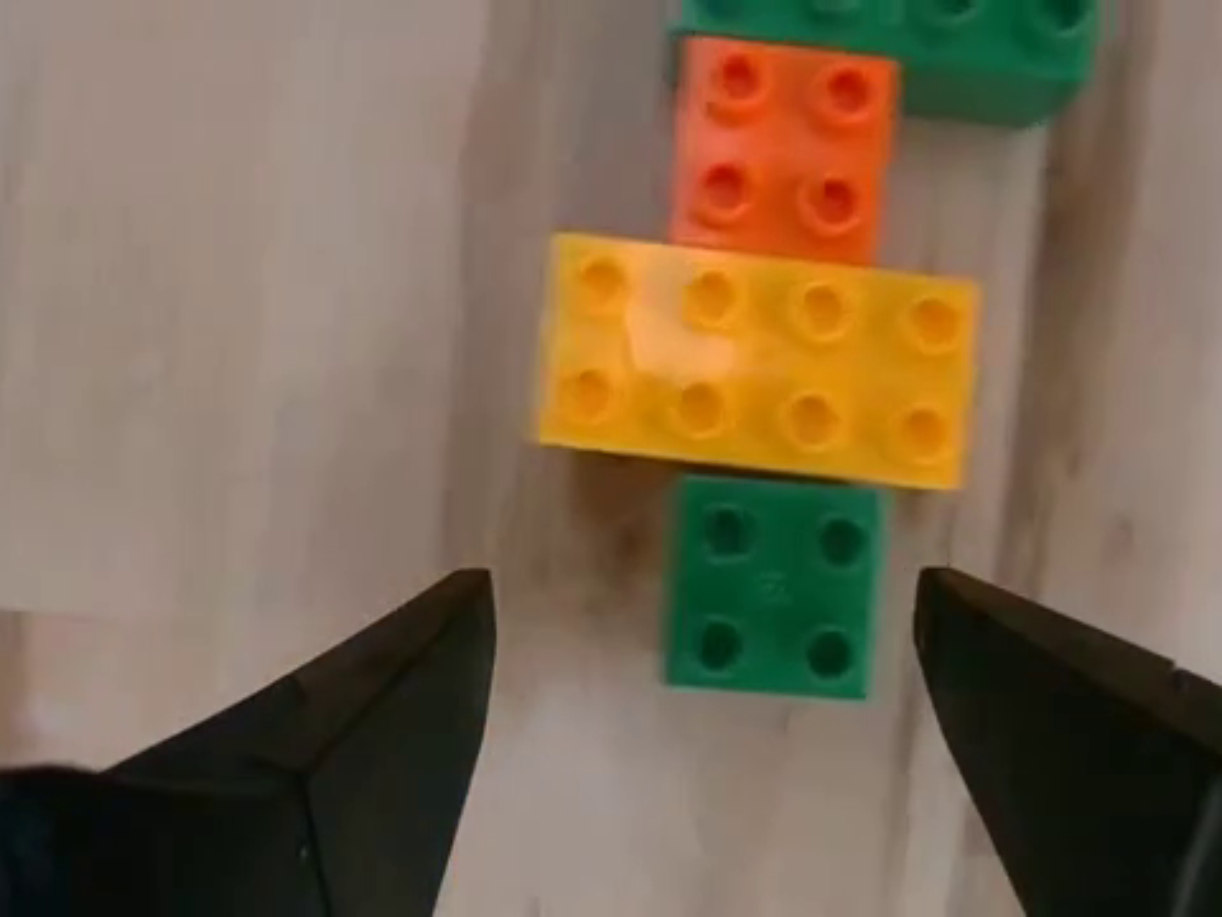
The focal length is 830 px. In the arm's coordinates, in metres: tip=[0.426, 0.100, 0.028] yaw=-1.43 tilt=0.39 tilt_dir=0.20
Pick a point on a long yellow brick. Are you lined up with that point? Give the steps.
Long yellow brick: at (762, 357)
Where the gripper would land: (711, 589)
Error right in the picture: about 0.007 m
Error up in the picture: about 0.034 m
Picture right, in the arm's axes = (cos(yaw), sin(yaw)) = (cos(-1.43), sin(-1.43)) = (0.140, -0.990)
Picture up, in the arm's axes = (-sin(yaw), cos(yaw)) = (0.990, 0.140)
Move = error right * picture right + error up * picture up = 0.007 * (0.140, -0.990) + 0.034 * (0.990, 0.140) = (0.035, -0.002) m
New position = tip + move = (0.426, 0.100) + (0.035, -0.002) = (0.461, 0.098) m
Distance to move = sqrt(0.035^2 + (-0.002)^2) = 0.035 m
Lined up (within 0.02 m)? 0.035 >= 0.02, so no
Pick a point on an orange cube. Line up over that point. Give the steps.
Orange cube: at (782, 149)
Where the gripper would land: (711, 589)
Error right in the picture: about 0.010 m
Error up in the picture: about 0.065 m
Picture right, in the arm's axes = (cos(yaw), sin(yaw)) = (cos(-1.43), sin(-1.43)) = (0.140, -0.990)
Picture up, in the arm's axes = (-sin(yaw), cos(yaw)) = (0.990, 0.140)
Move = error right * picture right + error up * picture up = 0.010 * (0.140, -0.990) + 0.065 * (0.990, 0.140) = (0.066, -0.001) m
New position = tip + move = (0.426, 0.100) + (0.066, -0.001) = (0.492, 0.099) m
Distance to move = sqrt(0.066^2 + (-0.001)^2) = 0.066 m
Lined up before the move (within 0.02 m)? 0.066 >= 0.02, so no
